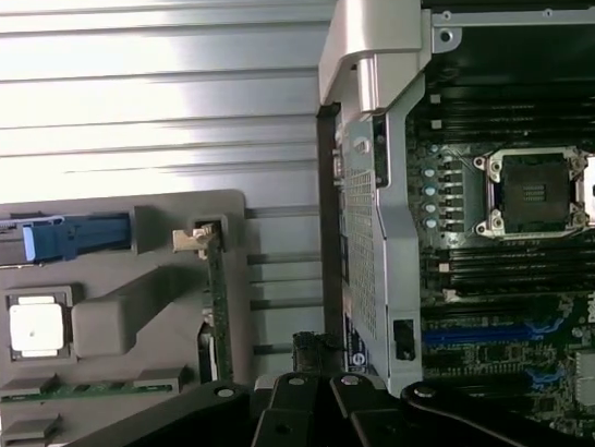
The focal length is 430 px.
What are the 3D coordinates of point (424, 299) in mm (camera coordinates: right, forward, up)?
(106, 359, -63)

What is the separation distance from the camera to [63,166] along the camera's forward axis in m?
0.365

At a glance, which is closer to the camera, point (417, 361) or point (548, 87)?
point (417, 361)

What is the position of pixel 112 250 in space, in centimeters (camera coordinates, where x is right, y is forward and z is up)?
(-13.1, 30.3, -1.9)

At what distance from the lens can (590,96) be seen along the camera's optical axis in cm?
35.1

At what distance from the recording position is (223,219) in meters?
0.326

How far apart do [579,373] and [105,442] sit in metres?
0.404

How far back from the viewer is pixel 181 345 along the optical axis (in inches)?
14.53

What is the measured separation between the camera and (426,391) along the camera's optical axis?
0.102 metres

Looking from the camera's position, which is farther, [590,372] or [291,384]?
[590,372]

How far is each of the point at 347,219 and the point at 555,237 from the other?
185 millimetres

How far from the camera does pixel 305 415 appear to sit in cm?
8.9

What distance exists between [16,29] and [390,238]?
0.366 m

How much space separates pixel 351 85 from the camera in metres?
0.265

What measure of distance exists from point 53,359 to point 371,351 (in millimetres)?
267

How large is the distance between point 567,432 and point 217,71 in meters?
0.434

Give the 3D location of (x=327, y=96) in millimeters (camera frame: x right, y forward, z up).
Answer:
(20, 286, 85)

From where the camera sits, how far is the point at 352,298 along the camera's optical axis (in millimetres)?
309

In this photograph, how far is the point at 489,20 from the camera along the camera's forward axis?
0.202 m

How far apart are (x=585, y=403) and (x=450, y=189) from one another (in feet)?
0.714

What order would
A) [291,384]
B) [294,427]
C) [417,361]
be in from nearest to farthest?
[294,427] < [291,384] < [417,361]

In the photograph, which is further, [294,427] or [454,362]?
[454,362]

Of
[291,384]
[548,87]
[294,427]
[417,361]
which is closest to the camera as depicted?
[294,427]
